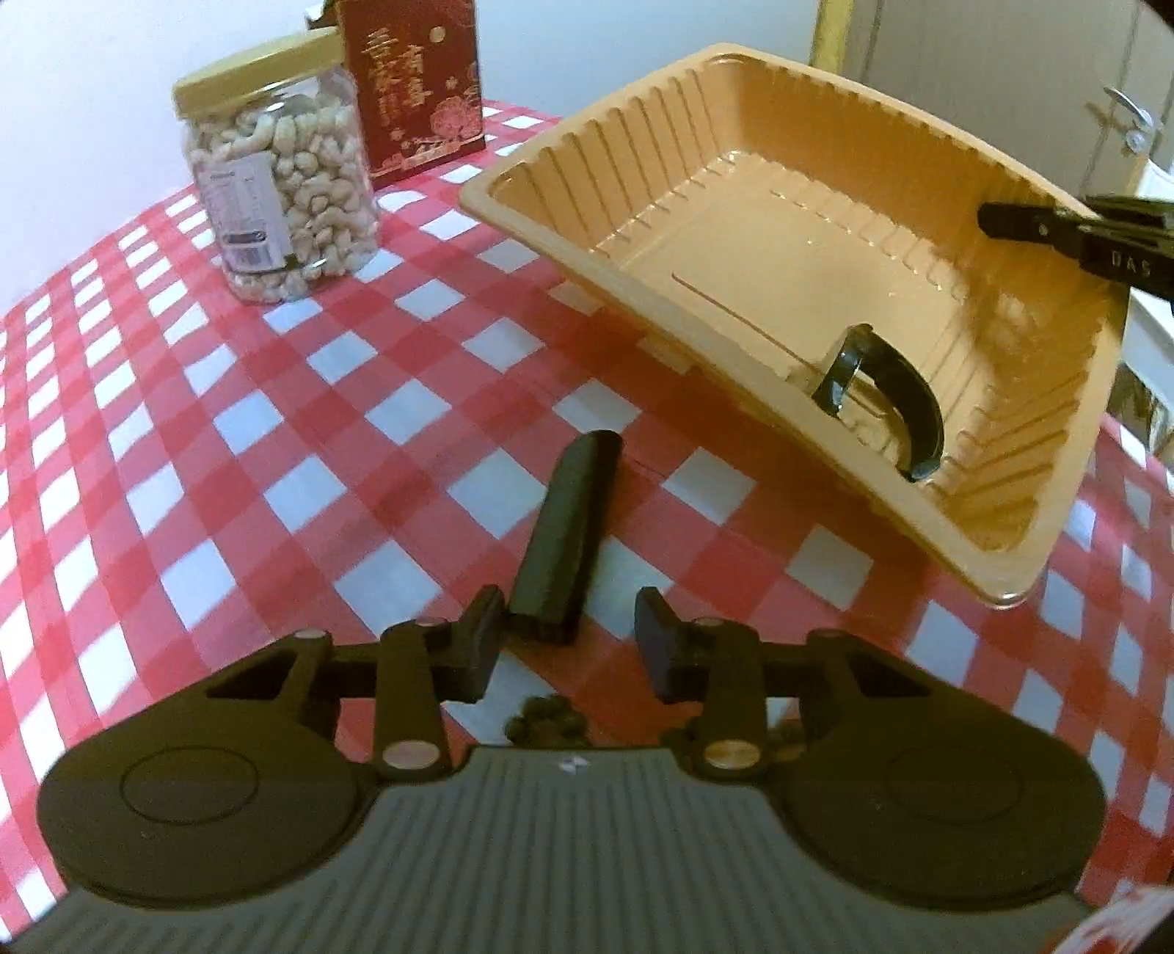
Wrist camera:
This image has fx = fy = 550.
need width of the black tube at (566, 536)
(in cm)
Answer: 2.2 centimeters
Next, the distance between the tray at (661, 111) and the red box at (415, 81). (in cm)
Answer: 17.9 centimeters
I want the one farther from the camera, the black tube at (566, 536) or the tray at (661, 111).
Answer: the tray
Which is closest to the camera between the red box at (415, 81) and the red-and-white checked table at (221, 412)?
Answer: the red-and-white checked table
